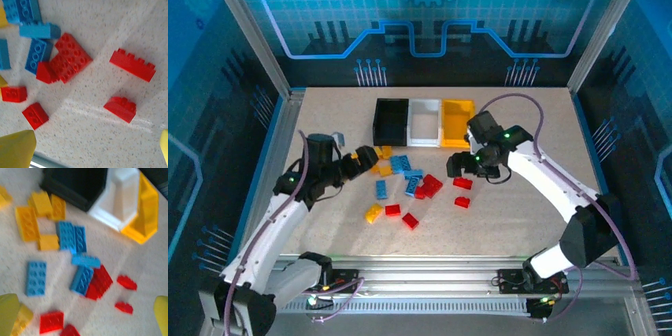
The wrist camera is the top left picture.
**Question:** Any idea how wide the small red brick near (35, 115) is? [meters]
**Answer:** 0.04 metres

**Question:** I want to know how far the long red brick near (132, 64) is from the camera.
A. 0.32 metres
B. 0.12 metres
C. 0.19 metres
**Answer:** C. 0.19 metres

**Question:** How far does the camera sit from the small red brick near (35, 115)?
A. 0.14 metres
B. 0.07 metres
C. 0.57 metres
D. 0.28 metres
**Answer:** D. 0.28 metres

